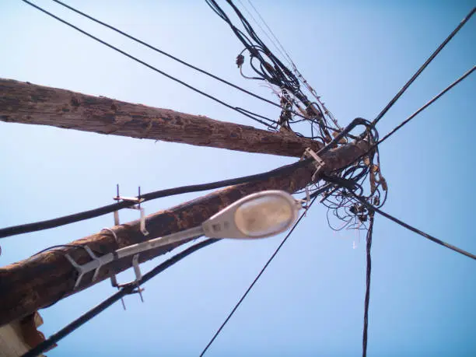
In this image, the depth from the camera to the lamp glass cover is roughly 1.60 m.
